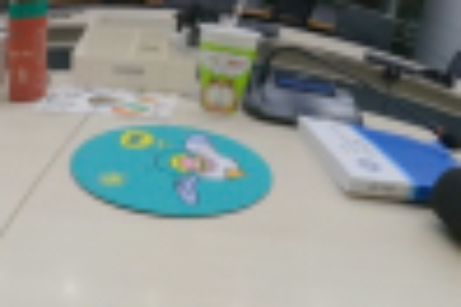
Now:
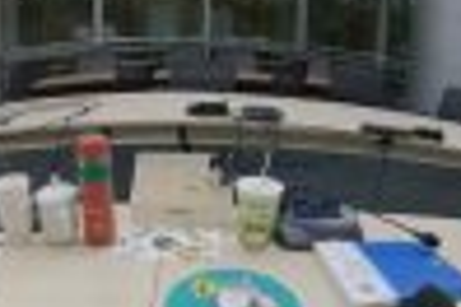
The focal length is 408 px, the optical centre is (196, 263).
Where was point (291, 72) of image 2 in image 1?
[295, 9]
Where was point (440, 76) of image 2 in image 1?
[452, 40]
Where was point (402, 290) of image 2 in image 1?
[419, 178]
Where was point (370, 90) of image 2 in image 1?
[376, 42]
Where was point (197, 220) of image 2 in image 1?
[152, 84]
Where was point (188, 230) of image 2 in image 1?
[138, 92]
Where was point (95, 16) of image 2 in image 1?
out of view
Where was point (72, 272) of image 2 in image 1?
out of view
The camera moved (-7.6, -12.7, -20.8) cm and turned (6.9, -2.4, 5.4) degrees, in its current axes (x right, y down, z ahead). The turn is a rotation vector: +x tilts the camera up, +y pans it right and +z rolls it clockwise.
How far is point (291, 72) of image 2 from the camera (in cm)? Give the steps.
Same point in image 1: (295, 9)
Lens distortion: too large to triangulate
Depth by eye ≈ 299.7 cm
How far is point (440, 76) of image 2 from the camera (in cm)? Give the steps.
Same point in image 1: (452, 40)
Lens distortion: too large to triangulate
Depth by eye ≈ 315.8 cm
